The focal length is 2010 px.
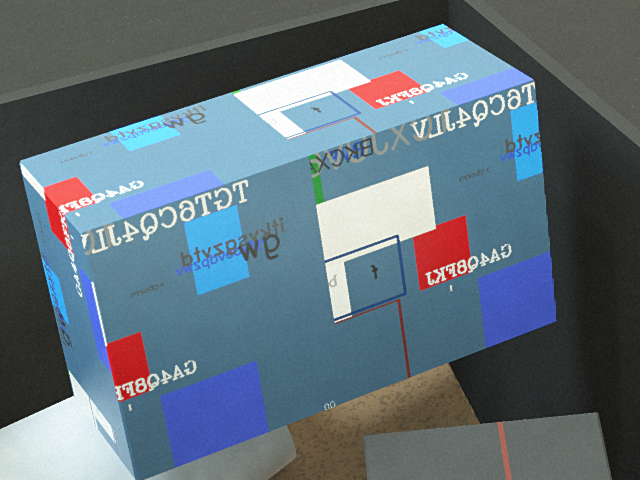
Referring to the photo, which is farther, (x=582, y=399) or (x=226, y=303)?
(x=582, y=399)

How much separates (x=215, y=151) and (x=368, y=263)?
65 mm

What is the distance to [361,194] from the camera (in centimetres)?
67.1

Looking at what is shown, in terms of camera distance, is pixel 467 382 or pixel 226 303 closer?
pixel 226 303

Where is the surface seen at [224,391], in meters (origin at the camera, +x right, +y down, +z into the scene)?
(-0.032, 0.051, 0.678)

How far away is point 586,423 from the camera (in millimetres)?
681

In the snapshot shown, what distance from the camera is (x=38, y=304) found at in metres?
0.820

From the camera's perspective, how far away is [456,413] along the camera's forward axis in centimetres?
77.8

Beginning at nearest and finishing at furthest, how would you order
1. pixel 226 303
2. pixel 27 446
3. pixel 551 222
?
pixel 226 303, pixel 27 446, pixel 551 222

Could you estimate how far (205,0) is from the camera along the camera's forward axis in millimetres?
3243

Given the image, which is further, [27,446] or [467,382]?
[467,382]

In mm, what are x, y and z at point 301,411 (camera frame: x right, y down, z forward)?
(-6, 59, 695)

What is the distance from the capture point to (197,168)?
2.164 ft

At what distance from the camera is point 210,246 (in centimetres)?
65.4

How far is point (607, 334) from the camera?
2.588 ft

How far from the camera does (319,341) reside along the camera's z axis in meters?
0.687

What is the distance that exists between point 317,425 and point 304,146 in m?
0.161

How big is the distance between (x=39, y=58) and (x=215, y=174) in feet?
8.182

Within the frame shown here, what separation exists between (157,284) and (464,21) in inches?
9.19

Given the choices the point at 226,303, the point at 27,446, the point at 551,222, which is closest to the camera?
the point at 226,303

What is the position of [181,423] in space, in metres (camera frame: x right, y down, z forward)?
(-0.046, 0.062, 0.676)

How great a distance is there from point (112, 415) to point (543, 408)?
9.71 inches

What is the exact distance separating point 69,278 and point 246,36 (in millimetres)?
171
